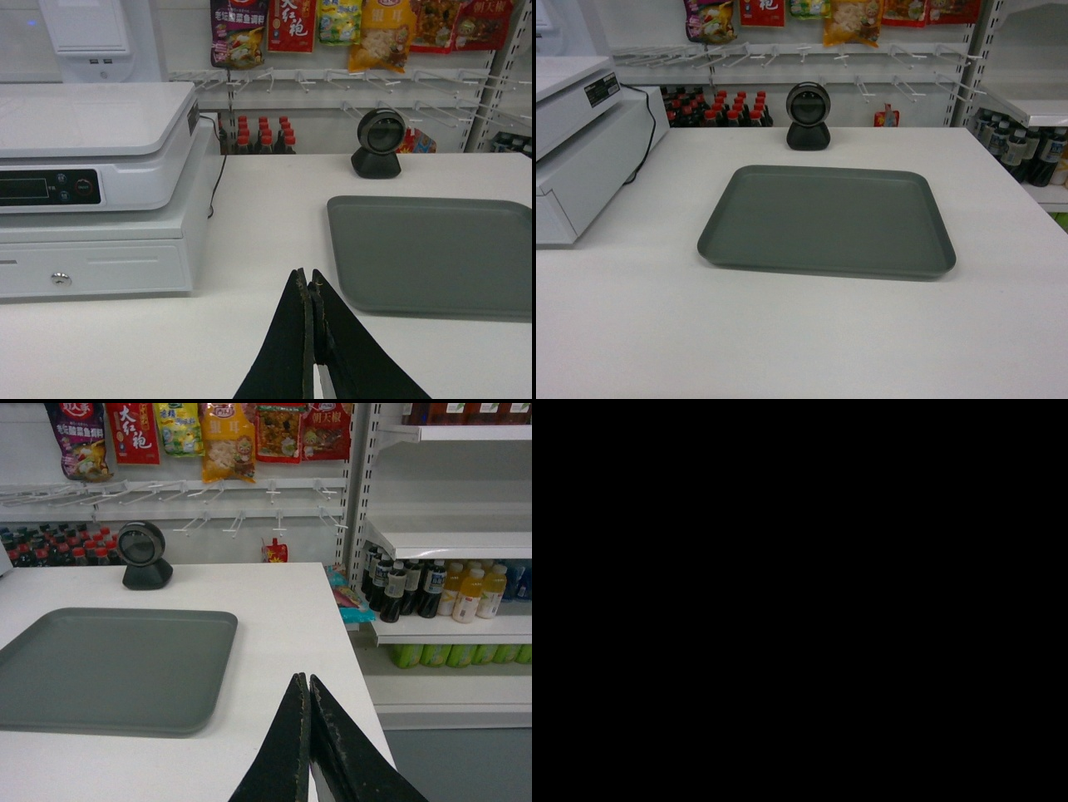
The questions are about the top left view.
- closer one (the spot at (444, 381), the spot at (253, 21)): the spot at (444, 381)
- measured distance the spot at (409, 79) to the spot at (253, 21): 54.5 cm
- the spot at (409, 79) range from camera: 112.0 cm
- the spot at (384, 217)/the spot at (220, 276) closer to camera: the spot at (220, 276)
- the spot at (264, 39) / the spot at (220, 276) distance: 85.5 cm
